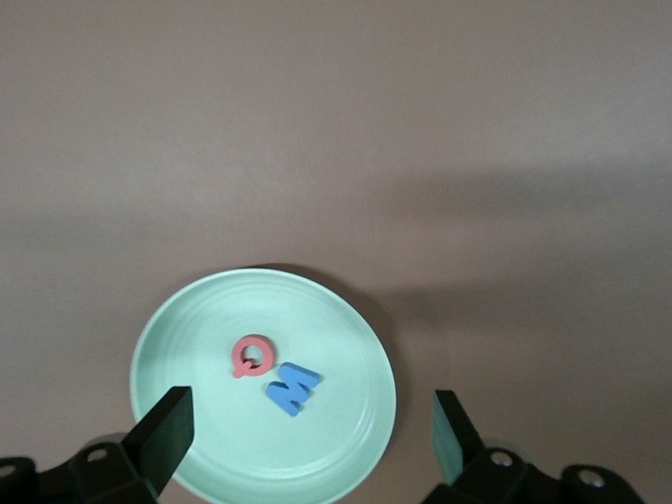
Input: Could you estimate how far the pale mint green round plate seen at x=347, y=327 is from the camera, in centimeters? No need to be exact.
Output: 30 centimeters.
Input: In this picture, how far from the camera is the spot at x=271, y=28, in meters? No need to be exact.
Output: 0.28 meters.
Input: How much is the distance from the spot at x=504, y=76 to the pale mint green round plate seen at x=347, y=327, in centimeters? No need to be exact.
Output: 21 centimeters.
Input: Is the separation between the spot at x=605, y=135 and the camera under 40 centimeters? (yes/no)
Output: Yes.
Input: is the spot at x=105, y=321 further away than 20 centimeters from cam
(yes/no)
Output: Yes.
